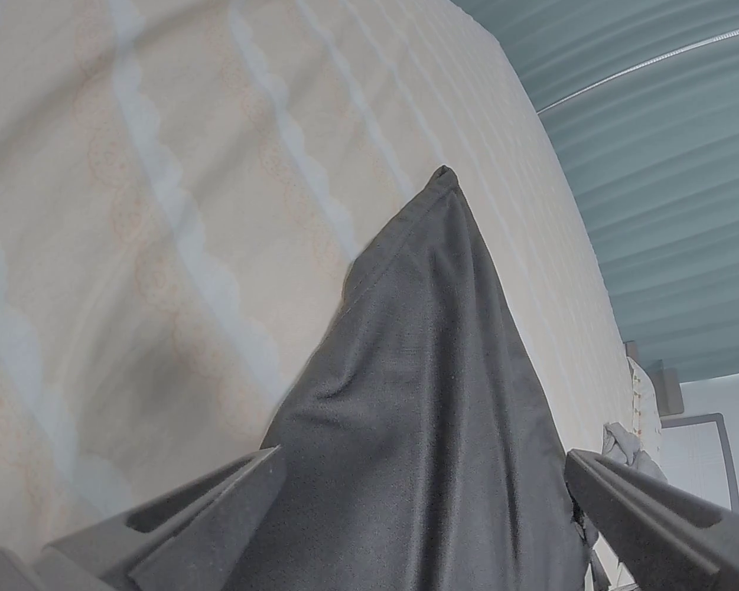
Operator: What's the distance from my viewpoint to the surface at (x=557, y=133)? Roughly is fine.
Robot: About 1.10 meters.
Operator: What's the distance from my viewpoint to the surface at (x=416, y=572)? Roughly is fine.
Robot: About 0.13 meters.
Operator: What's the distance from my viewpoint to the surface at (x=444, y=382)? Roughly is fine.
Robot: About 0.18 meters.
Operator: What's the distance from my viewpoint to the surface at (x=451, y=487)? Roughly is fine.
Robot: About 0.16 meters.
